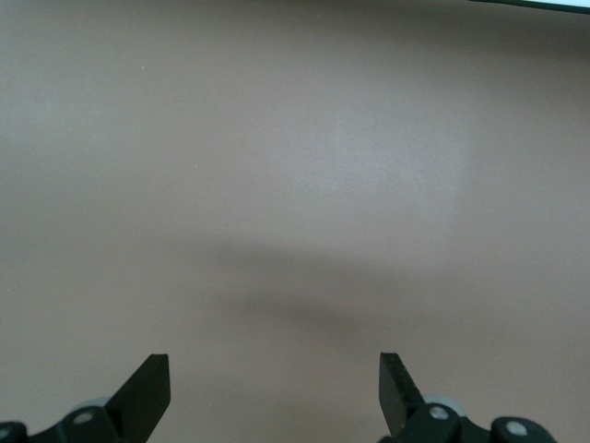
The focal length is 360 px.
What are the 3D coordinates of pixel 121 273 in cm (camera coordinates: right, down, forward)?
(-27.8, 7.6, 55.9)

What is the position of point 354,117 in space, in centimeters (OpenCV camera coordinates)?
(8.0, -15.2, 50.3)

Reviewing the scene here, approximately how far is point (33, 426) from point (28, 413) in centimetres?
2.4

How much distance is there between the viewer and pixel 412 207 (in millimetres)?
504

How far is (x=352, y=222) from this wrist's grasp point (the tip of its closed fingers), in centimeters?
36.8

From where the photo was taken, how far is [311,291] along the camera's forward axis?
1.736 feet

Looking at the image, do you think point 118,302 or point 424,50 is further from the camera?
point 118,302

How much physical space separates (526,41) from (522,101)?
3.05 inches

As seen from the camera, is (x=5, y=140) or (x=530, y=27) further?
(x=5, y=140)

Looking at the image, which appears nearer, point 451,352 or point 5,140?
point 451,352

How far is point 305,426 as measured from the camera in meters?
0.542

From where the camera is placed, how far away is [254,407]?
21.63 inches

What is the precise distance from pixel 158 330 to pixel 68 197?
9.98 inches

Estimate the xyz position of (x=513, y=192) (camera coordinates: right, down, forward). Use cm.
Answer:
(29.5, -4.5, 48.7)

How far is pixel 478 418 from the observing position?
512 mm

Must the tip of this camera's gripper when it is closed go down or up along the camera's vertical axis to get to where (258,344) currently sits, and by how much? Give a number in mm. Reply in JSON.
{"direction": "down", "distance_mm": 119}

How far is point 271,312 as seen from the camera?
21.17 inches

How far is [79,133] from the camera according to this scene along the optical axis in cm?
54.9

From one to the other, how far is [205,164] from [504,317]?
1.590 ft

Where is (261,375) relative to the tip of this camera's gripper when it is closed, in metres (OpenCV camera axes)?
(-0.046, 0.167, 0.381)

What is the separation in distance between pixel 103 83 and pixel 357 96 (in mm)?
382

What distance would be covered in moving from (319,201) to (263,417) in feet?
1.126

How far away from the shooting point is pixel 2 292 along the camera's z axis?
58.2 cm

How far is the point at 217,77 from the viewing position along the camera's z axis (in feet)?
1.705

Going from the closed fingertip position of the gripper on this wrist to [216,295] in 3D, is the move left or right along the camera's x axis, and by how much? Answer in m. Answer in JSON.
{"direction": "left", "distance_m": 0.114}
